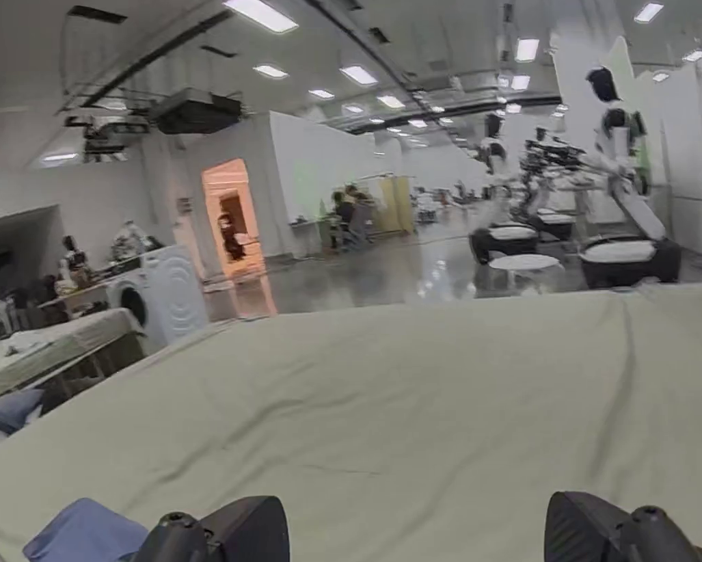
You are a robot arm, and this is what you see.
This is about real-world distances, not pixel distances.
Question: how far point (x=328, y=83) from point (x=615, y=318)
Answer: They're about 8.96 m apart.

Question: Depth of point (x=261, y=203) from the viewer?
Answer: Depth: 7.90 m.

Question: Give the depth of point (x=70, y=334) relative to the camera.
Answer: Roughly 1.70 m from the viewpoint.

Question: Give me the range from the camera to point (x=615, y=318).
Answer: 0.74 m, roughly.

Question: Are the camera and point (x=515, y=0) less than 9 m apart?
Answer: yep

Question: Point (x=328, y=83): more than 5 m from the lens or not?
Answer: yep

Question: Point (x=123, y=169) — depth?
Answer: I'd say 7.38 m.

Question: Tell me the distance between the camera and point (x=267, y=105).
Answer: Point (x=267, y=105) sits about 8.71 m away.

